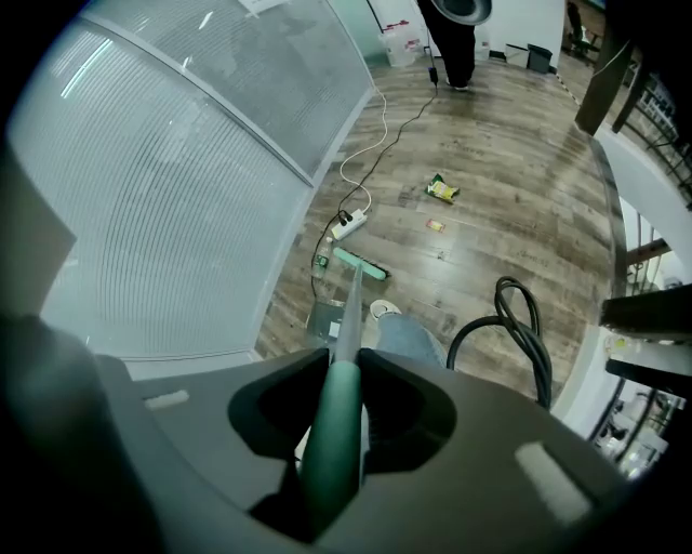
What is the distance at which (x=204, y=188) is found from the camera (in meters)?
0.54

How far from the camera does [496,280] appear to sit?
1.712 ft

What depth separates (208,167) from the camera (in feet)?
1.67

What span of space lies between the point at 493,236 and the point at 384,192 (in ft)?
1.90

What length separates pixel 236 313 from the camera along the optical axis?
34.97 inches

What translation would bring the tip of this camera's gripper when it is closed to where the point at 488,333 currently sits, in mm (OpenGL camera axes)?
(562, -193, -394)

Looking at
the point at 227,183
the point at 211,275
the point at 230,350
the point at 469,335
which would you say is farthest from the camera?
the point at 230,350

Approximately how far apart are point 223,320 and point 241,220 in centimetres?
60.1

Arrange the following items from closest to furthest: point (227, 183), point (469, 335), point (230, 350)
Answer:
point (469, 335)
point (227, 183)
point (230, 350)

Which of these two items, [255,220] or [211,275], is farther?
[255,220]

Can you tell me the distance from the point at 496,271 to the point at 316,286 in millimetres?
870

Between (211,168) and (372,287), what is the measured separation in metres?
0.92

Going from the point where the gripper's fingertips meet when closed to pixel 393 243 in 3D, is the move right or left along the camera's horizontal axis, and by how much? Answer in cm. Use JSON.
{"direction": "right", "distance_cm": 22.5}

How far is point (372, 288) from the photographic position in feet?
2.48

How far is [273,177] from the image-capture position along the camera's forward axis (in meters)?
0.80

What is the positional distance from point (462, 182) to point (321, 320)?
3.316 ft

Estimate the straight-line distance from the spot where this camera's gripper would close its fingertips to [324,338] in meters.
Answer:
0.78

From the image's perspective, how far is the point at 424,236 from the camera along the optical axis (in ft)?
2.27

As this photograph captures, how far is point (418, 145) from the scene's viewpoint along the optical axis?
0.78 m

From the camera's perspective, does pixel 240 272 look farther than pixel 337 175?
No

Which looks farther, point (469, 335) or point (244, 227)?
point (244, 227)

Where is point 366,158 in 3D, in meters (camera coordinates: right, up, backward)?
(0.123, 0.729, -0.930)

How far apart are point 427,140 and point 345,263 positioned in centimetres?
89.6

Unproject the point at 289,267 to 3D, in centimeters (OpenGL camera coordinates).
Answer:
(-37.4, 2.3, -102.3)

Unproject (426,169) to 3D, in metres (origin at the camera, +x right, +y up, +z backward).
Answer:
(0.425, 0.545, -0.740)

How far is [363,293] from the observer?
30.28 inches

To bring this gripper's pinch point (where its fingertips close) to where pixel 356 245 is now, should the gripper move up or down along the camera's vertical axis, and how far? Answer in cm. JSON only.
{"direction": "up", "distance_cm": 18.9}
